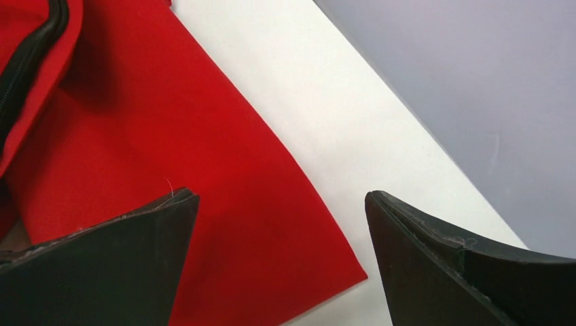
From the viewpoint of this photo, the point at (x=73, y=220) is 6.2 inches away.
A straight line from the point at (x=73, y=220) to the point at (x=190, y=257) would be 2.6 inches long.
The distance between the lens and the point at (x=190, y=257) is 6.5 inches.
